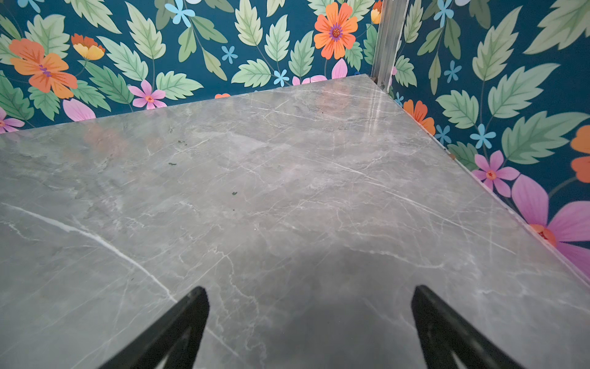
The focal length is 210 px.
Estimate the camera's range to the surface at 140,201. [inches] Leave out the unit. 9.6
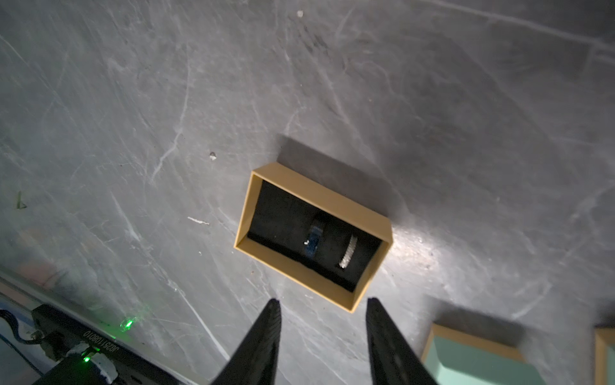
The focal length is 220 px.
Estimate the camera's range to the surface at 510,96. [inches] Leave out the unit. 3.8
